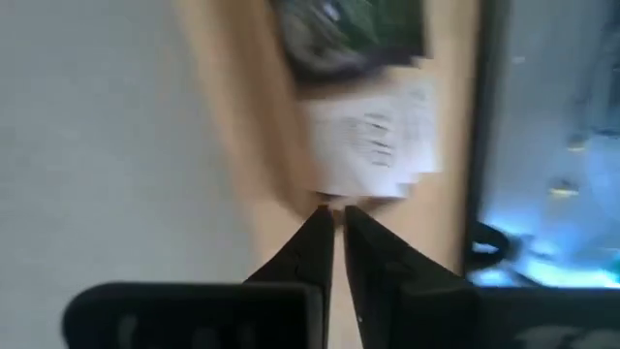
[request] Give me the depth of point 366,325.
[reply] 84 mm
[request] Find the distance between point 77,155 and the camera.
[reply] 167 mm
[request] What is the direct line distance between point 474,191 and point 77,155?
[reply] 361 mm
